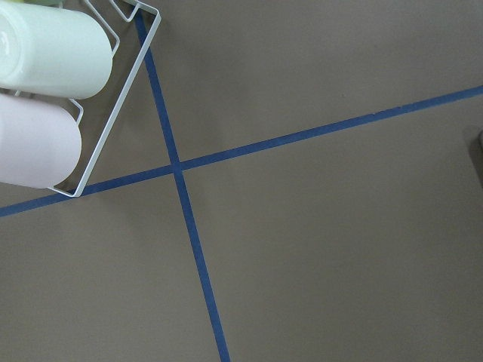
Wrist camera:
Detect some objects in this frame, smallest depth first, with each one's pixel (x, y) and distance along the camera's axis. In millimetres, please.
1. white cup: [51, 51]; 249 mm
2. white cup: [41, 142]; 260 mm

